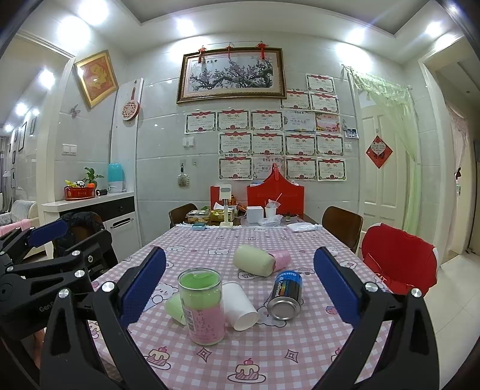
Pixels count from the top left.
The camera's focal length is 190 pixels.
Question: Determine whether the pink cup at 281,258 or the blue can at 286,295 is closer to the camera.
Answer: the blue can

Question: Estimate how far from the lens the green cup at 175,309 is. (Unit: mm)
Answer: 282 millimeters

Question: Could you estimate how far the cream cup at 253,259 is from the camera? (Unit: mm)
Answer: 485 millimeters

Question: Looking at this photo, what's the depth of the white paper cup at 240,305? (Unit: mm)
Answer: 293 millimeters

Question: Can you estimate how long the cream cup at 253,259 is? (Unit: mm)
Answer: 119 millimeters

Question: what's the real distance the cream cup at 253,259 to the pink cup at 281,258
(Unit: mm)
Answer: 88 millimeters

